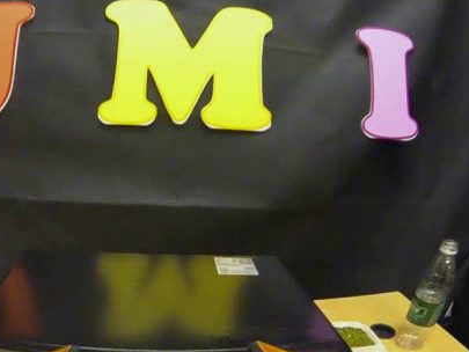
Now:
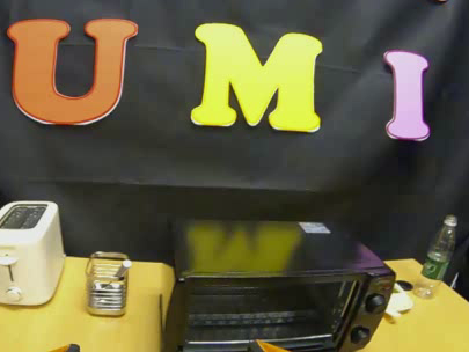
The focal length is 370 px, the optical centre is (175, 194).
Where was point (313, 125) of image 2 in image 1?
[262, 122]
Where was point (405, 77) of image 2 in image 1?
[384, 59]
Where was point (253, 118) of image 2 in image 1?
[179, 114]
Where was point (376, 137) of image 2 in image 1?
[349, 136]
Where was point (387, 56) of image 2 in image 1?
[360, 34]
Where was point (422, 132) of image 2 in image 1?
[408, 130]
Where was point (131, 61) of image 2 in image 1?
[25, 49]
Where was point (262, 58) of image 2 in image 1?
[191, 38]
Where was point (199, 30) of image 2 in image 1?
[111, 8]
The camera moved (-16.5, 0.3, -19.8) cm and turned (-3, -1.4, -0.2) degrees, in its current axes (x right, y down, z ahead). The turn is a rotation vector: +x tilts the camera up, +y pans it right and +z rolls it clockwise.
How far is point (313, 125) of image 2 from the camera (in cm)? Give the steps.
Same point in image 1: (262, 122)
Lens distortion: too large to triangulate
Depth by eye ≈ 89.3 cm
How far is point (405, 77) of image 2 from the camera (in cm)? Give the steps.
Same point in image 1: (384, 59)
Lens distortion: too large to triangulate
Depth by eye ≈ 83.7 cm
